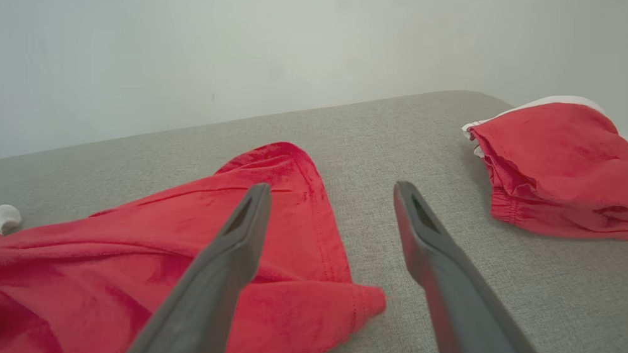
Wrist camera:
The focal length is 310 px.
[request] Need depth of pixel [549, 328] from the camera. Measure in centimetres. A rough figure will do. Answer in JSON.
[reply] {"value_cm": 17}
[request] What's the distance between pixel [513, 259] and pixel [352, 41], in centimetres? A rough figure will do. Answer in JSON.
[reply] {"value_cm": 50}
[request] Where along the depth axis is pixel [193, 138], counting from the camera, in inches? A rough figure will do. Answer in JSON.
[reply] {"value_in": 17}
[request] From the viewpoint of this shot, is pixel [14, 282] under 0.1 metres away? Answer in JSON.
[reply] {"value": false}
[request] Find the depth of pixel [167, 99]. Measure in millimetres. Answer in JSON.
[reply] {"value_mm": 627}
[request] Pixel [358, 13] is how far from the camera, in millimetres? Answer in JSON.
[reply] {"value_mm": 566}
